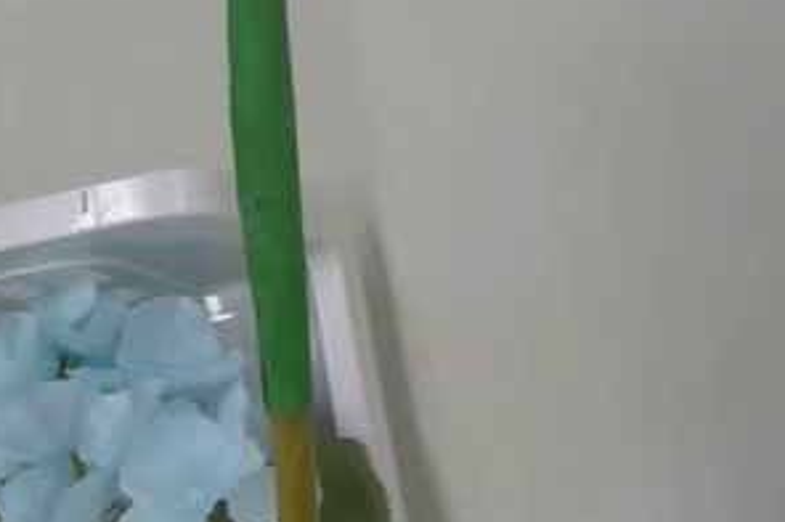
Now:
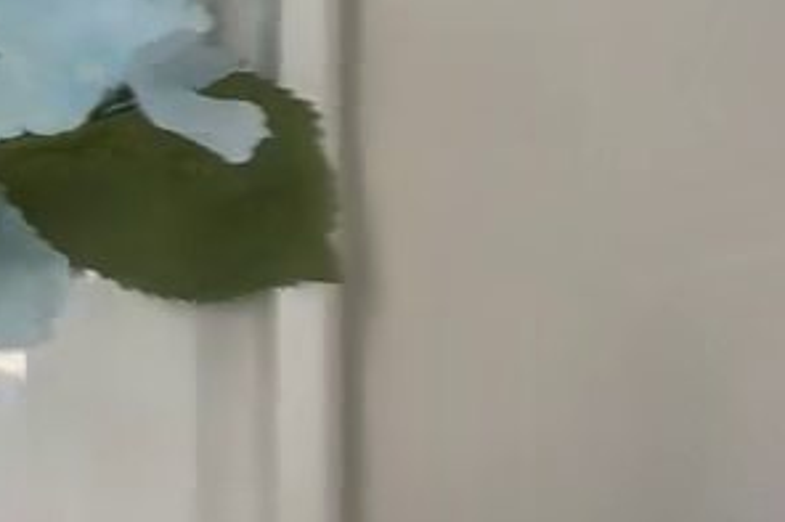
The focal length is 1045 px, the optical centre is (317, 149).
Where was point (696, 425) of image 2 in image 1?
out of view
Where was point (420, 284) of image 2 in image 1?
[483, 521]
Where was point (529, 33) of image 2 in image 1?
[529, 301]
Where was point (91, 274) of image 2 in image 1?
out of view
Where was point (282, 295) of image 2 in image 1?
out of view
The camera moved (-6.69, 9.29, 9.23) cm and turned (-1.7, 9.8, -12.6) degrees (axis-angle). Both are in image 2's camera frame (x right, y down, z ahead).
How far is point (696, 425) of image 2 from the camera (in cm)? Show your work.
Match in image 1: out of view, so can't triangulate
Depth ≈ 30.6 cm
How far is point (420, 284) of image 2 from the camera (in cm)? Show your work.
Match in image 1: (483, 521)
Lens distortion: small
Corrected for the turn = (483, 521) rotated by (1.7, -9.8, 12.6) degrees = (223, 492)
Disparity in y = 492 − 284 = 208 px
Pixels from centre = 492 − 149 = 343 px
Depth = (focal length × move down − pixels from centre × move ahead) ÷ disparity = (1045 × 9.29 − 343 × 9.23) ÷ 208 = (9708.05 − 3165.89) ÷ 208 = 6542.16 ÷ 208 = 31.5 cm
